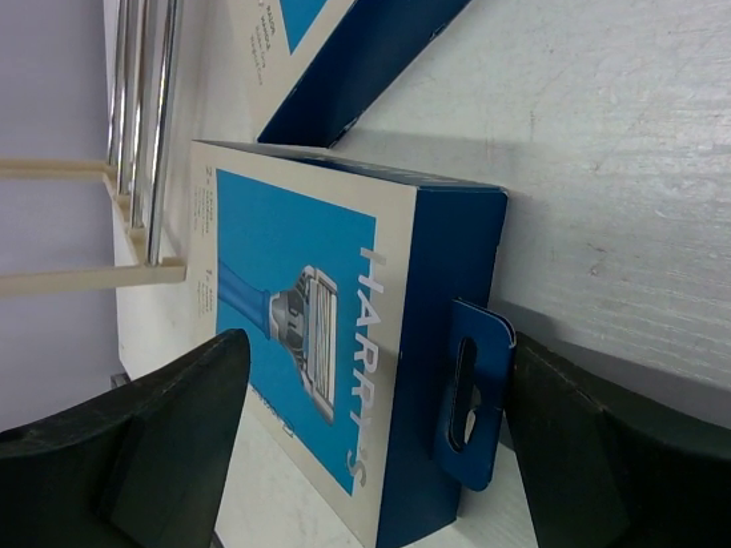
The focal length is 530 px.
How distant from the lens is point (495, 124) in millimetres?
149

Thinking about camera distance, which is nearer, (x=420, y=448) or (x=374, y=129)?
(x=420, y=448)

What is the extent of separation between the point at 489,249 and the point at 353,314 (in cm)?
4.4

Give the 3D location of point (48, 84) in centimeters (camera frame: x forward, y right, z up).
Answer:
(65.0, -39.4, 23.6)

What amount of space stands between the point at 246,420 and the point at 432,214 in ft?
0.813

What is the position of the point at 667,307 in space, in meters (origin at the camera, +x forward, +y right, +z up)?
(0.113, 0.066, -0.007)

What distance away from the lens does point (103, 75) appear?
2.229 ft

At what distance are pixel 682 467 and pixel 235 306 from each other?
0.204 metres

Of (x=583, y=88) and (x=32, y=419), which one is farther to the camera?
(x=32, y=419)

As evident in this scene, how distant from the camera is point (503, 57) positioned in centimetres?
14.5

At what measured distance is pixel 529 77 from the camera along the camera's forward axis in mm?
138

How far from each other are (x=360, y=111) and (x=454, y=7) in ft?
0.189

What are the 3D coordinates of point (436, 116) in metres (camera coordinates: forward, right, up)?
(0.169, 0.023, 0.051)

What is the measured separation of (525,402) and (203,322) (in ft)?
0.662

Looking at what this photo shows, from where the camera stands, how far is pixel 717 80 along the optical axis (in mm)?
101

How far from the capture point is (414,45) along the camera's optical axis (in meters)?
0.169

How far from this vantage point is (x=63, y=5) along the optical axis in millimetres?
640

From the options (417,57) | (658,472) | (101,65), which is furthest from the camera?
(101,65)

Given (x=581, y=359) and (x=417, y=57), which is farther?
(x=417, y=57)

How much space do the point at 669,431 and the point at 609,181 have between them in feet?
0.221

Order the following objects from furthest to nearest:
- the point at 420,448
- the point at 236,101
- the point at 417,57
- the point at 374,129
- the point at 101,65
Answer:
the point at 101,65 > the point at 236,101 > the point at 374,129 > the point at 417,57 > the point at 420,448

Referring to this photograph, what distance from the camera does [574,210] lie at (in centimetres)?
13.0

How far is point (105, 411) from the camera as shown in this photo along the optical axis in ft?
0.285
